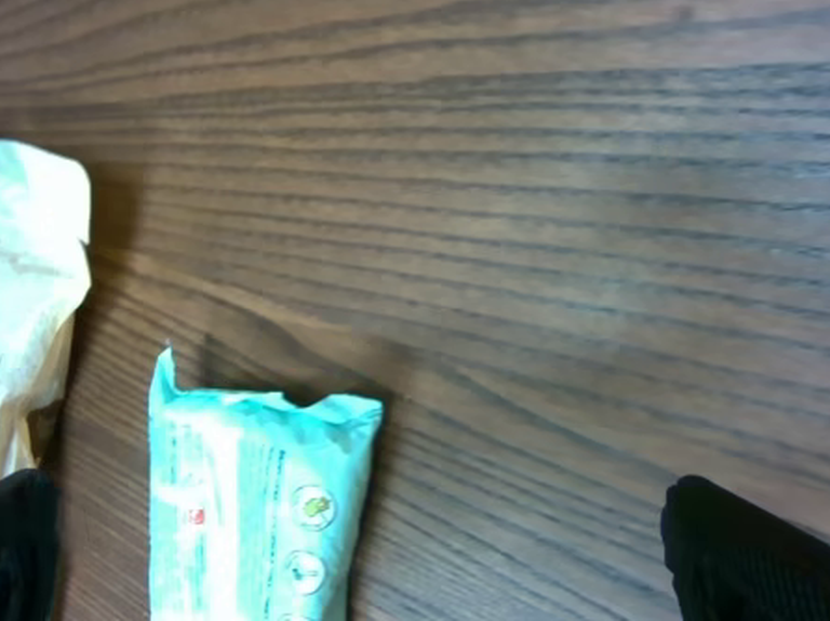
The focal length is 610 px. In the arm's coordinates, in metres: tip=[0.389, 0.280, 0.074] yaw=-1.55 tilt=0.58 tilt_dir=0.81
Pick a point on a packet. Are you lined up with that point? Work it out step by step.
Packet: at (259, 462)
Going straight down, the gripper lands at: (499, 399)
Gap right in the image ≈ -0.061 m
Gap up in the image ≈ -0.019 m
Image right, in the arm's axes = (cos(yaw), sin(yaw)) = (cos(-1.55), sin(-1.55)) = (0.021, -1.000)
Image up, in the arm's axes = (-sin(yaw), cos(yaw)) = (1.000, 0.021)
Move = gap right · image right + gap up · image up = -0.061 · (0.021, -1.000) + (-0.019) · (1.000, 0.021) = (-0.020, 0.061) m
Goal = tip + move = (0.389, 0.280) + (-0.020, 0.061) = (0.369, 0.341) m
Length of the move = √((-0.020)² + 0.061²) = 0.064 m
Lined up (within 0.02 m)? 0.064 ≥ 0.02, so no
